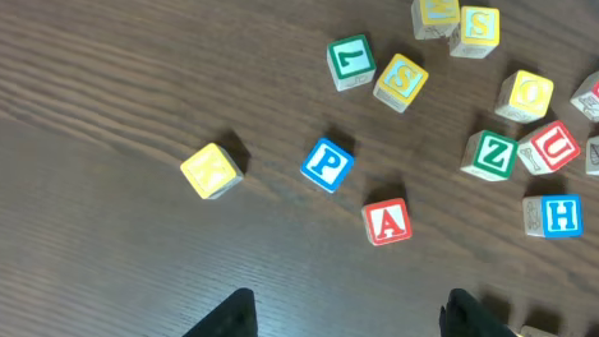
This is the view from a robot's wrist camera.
Question: I'm the arm. In my wrist camera, how far is the yellow-topped cube at (475, 37) above or below where I'm pointing in inches? Digits only. Count up as positive.
Answer: +0.8

Question: hmm, the yellow cube at (211, 171)... left of my hand or right?
Answer: left

Question: From the wrist camera, does the yellow-topped cube at (475, 37) show up left or right of the gripper?
Answer: right

Question: please estimate depth for the yellow cube at (211, 171)
Report lengths in inches. Digits only.
Answer: 11.8

